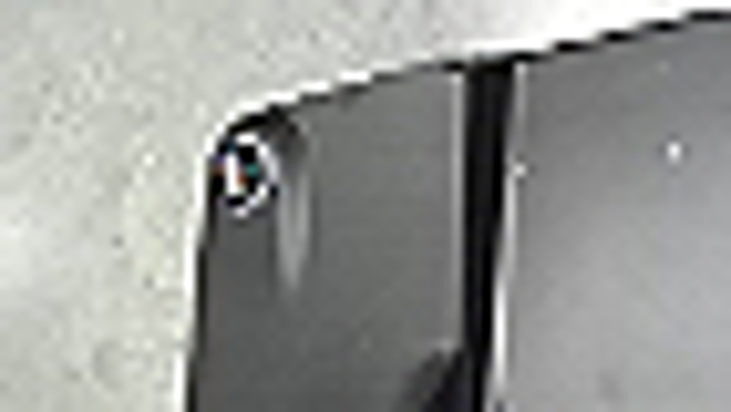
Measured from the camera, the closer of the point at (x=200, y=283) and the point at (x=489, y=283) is the point at (x=489, y=283).
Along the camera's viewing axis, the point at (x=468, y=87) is 58cm out.
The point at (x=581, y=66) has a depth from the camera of 58cm.
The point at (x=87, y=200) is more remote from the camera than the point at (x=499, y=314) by 70cm.
